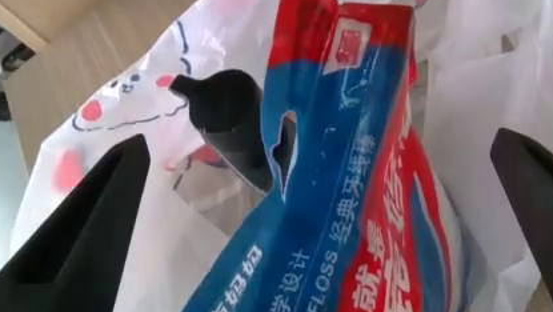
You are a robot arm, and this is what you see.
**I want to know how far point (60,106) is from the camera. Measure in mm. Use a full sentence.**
In this image, the depth of point (60,106) is roughly 430 millimeters.

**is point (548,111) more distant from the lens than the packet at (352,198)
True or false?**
True

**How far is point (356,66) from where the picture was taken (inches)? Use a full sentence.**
Point (356,66) sits 6 inches from the camera.

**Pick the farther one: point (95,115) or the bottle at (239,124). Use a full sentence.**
Of point (95,115) and the bottle at (239,124), the one with the larger depth is point (95,115).

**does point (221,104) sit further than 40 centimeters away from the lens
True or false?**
False

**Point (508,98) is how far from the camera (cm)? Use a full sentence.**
Measured from the camera, point (508,98) is 21 centimeters away.

